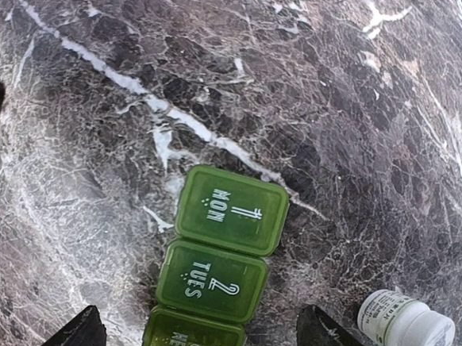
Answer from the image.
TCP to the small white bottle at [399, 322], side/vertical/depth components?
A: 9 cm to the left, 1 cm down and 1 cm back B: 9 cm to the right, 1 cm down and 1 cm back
B: 9 cm to the right, 1 cm down and 1 cm back
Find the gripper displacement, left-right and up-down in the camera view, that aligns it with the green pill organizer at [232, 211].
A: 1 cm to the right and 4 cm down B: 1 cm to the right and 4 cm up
B: 1 cm to the right and 4 cm up
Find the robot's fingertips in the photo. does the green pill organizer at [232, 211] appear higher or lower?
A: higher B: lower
A: higher
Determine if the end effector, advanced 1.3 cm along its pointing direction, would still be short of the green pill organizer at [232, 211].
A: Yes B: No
A: Yes
